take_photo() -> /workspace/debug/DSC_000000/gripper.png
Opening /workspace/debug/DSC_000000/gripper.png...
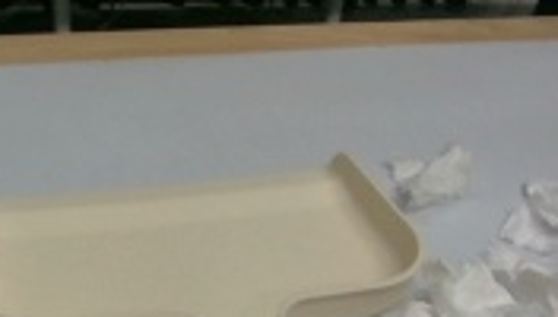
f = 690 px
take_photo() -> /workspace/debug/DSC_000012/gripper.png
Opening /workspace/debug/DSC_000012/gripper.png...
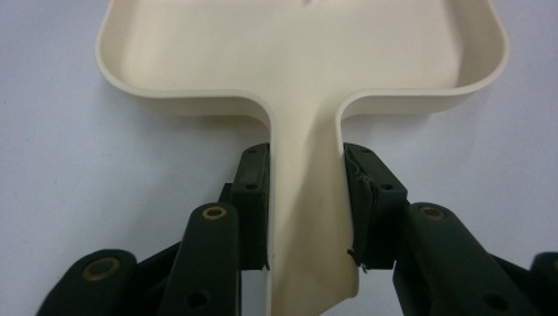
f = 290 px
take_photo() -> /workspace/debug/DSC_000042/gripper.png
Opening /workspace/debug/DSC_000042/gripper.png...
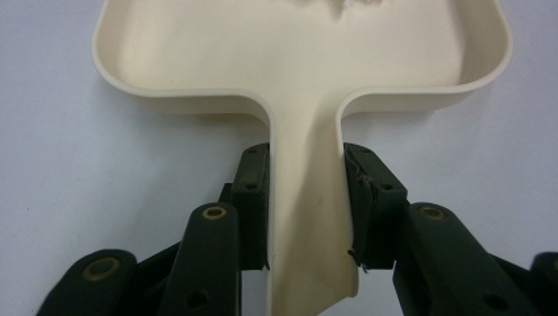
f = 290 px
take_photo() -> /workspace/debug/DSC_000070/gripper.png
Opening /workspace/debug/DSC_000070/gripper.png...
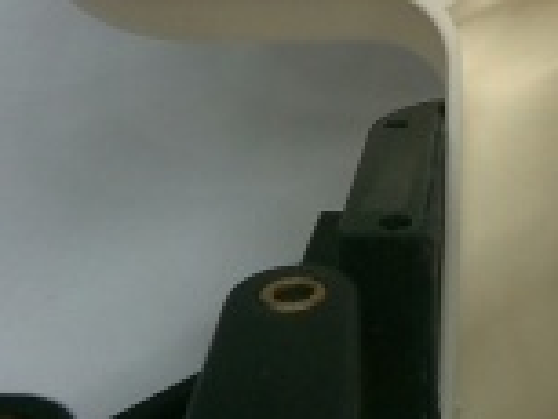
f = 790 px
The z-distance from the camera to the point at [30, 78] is 236 millimeters.
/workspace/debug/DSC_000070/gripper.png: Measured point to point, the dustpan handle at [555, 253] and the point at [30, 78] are 181 millimeters apart.
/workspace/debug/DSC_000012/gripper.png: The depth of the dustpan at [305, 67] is 136 millimeters.
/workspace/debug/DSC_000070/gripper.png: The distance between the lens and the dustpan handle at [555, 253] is 90 millimeters.
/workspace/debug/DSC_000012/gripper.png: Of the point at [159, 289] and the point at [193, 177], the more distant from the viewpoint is the point at [193, 177].
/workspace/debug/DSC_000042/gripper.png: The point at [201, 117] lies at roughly 143 millimeters from the camera.
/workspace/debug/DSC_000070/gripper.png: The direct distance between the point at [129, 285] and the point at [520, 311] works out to 125 millimeters.
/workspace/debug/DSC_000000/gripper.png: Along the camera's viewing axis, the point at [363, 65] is 477 millimeters out.
